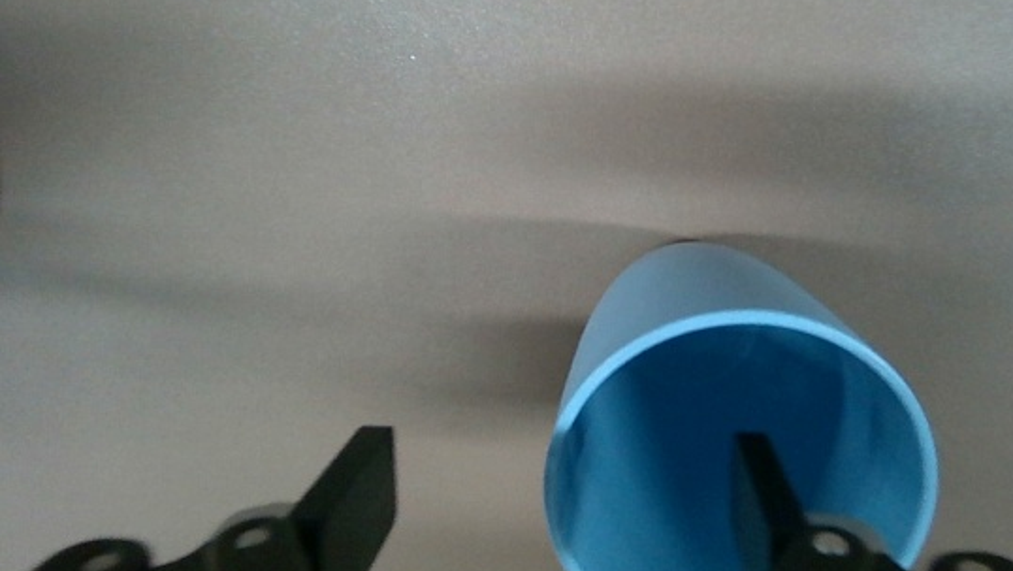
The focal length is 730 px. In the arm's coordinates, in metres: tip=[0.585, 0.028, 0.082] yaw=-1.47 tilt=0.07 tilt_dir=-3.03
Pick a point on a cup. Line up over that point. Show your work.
Cup: pixel (650, 372)
Spot straight below the gripper: (562, 485)
Offset right in the image ≈ 0.025 m
Offset up in the image ≈ -0.009 m (measured parallel to the ground, though from here the point appears above the landing spot)
Image right, in the arm's axes = (cos(yaw), sin(yaw)) = (cos(-1.47), sin(-1.47)) = (0.101, -0.995)
Image up, in the arm's axes = (-sin(yaw), cos(yaw)) = (0.995, 0.101)
Move = offset right × image right + offset up × image up = 0.025 × (0.101, -0.995) + (-0.009) × (0.995, 0.101) = (-0.006, -0.026) m
Goal = tip + move = (0.585, 0.028) + (-0.006, -0.026) = (0.579, 0.002) m
Length of the move = √((-0.006)² + (-0.026)²) = 0.027 m
Already lined up (within 0.02 m)? 0.027 ≥ 0.02, so no
